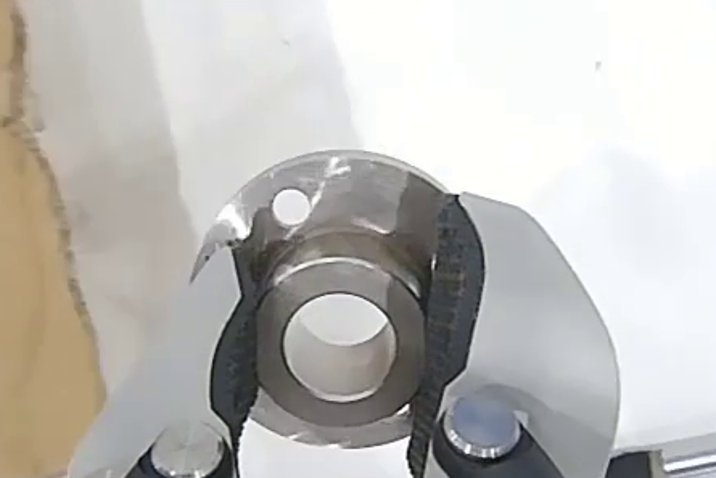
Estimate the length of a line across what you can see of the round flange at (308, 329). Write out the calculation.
Actual size ≈ 4.5 cm
Edge pixels: (293, 439), (334, 152)
Apparent size = √((334 - 293)² + (439 - 152)²) = 290 px
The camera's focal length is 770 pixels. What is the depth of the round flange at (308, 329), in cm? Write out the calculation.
Distance = focal length × actual size / apparent size = 770 × 4.5 / 290 = 11.9 cm
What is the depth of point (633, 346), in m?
0.27
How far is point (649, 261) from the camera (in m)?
0.27
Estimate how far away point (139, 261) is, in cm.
34.8
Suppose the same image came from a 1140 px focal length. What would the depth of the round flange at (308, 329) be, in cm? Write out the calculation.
Distance = focal length × actual size / apparent size = 1140 × 4.5 / 290 = 17.7 cm
